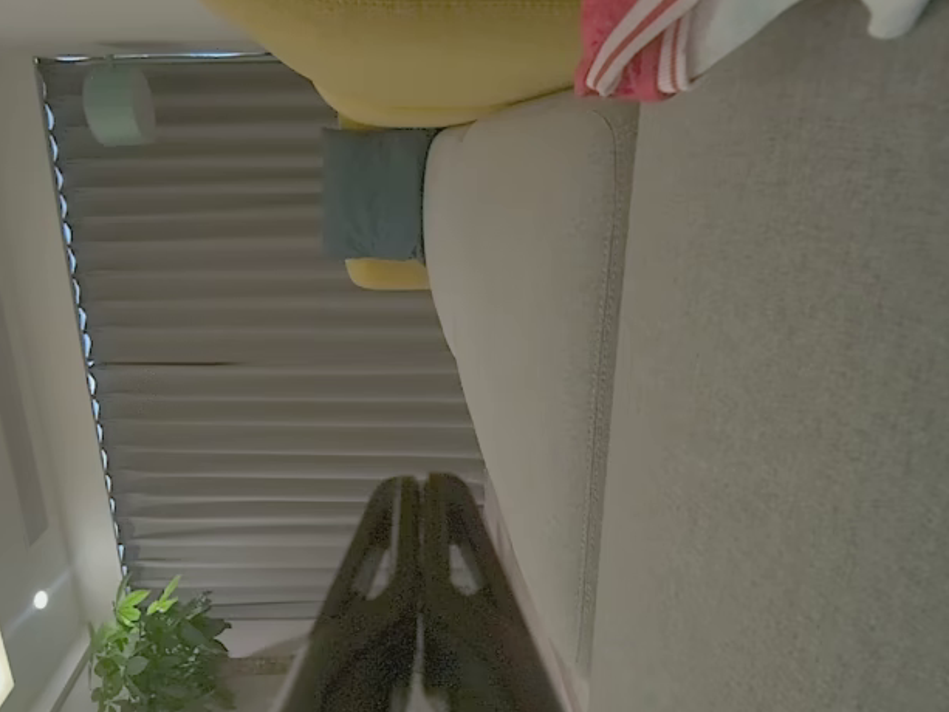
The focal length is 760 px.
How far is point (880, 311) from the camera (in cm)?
18.0
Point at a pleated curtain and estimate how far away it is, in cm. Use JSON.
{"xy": [228, 409], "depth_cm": 407.4}
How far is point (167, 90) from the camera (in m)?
3.514
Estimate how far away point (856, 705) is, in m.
0.193
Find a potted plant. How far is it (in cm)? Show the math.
Location: (158, 663)
Endpoints: (95, 677), (220, 669)
Apparent span = sqrt((220 - 95)^2 + (677 - 669)^2) = 125 px
Physical span ≈ 59.0 cm
Distance = focal length * physical span / apparent span = 760 * 59.0 / 125 = 358.7 cm
